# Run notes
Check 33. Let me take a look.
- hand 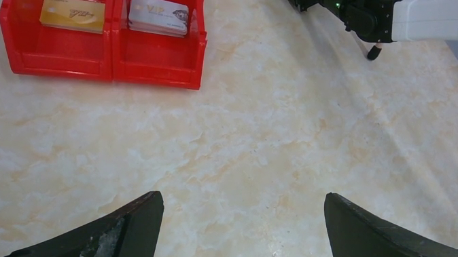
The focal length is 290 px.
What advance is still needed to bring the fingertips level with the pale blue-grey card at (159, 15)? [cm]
39.6

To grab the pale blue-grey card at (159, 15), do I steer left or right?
left

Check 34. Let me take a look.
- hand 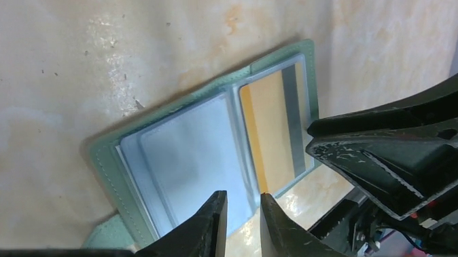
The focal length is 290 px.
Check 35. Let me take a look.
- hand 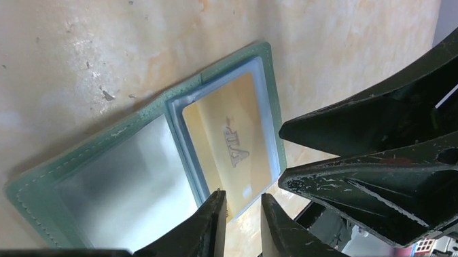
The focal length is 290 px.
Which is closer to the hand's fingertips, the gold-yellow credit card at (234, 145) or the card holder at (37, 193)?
gold-yellow credit card

